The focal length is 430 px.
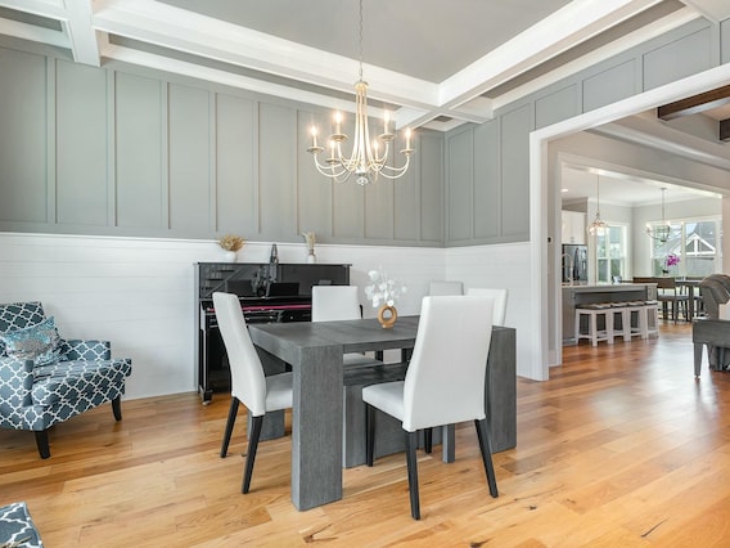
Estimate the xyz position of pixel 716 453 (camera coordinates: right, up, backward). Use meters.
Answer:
(2.06, -1.05, -2.60)

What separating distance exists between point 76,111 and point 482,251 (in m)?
4.20

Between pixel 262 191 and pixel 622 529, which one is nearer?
pixel 622 529

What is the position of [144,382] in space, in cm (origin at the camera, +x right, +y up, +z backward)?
(-193, -95, -372)

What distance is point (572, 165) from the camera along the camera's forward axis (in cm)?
529

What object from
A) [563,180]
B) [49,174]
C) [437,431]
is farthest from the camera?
[563,180]

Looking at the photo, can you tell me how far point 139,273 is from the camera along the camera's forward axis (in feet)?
12.1

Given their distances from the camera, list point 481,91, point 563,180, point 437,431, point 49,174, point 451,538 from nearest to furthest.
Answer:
point 451,538, point 437,431, point 49,174, point 481,91, point 563,180

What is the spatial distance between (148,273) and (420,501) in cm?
295

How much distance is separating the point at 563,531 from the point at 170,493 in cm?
181

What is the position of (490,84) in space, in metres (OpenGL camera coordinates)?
(1.13, 1.71, -3.93)

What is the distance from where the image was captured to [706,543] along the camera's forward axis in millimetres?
1753

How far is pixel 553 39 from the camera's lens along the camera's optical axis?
3.28 m

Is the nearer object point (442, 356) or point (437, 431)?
point (442, 356)

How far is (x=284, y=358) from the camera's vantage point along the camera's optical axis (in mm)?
2143

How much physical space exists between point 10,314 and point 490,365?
128 inches

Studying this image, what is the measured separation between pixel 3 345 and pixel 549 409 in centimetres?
394

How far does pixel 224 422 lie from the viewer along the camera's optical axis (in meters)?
3.10

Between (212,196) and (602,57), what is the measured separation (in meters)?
3.66

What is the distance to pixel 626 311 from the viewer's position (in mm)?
6695

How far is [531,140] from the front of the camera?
14.5ft

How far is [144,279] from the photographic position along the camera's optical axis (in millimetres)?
3718

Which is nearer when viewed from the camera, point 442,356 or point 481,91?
point 442,356
